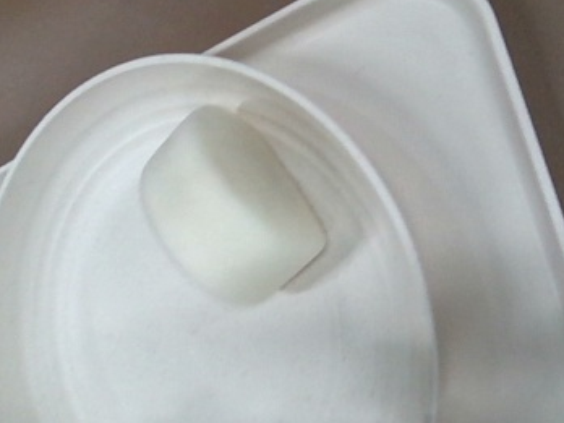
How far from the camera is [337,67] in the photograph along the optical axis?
8.33 inches

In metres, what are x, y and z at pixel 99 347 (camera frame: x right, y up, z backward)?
(-0.077, -0.058, -0.263)

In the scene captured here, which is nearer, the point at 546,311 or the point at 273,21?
the point at 546,311

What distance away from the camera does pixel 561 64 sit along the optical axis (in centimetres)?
18.3

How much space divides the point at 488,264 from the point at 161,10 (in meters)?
0.17

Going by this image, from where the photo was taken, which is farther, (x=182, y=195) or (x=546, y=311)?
(x=182, y=195)

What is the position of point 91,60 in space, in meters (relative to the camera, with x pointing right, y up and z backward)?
(-0.084, 0.067, -0.278)

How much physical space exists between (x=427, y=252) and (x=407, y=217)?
0.01 metres

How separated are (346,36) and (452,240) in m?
0.08

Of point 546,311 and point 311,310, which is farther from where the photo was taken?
point 311,310

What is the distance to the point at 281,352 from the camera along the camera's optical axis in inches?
8.77

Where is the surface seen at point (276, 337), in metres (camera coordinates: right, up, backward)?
(-0.002, -0.045, -0.224)

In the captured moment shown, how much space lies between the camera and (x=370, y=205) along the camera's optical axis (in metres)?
0.20

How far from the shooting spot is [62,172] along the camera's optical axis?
25.7 cm

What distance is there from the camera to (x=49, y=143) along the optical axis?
247 millimetres

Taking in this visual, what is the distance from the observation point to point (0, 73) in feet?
1.01

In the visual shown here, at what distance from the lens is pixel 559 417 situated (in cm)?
17.7

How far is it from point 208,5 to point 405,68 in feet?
0.30

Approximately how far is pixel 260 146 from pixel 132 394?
11.9cm

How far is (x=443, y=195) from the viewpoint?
19.4cm

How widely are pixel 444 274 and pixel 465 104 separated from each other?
0.171ft

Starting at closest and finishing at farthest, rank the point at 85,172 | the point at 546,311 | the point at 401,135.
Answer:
the point at 546,311 < the point at 401,135 < the point at 85,172

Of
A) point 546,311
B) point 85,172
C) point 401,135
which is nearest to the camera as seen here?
point 546,311
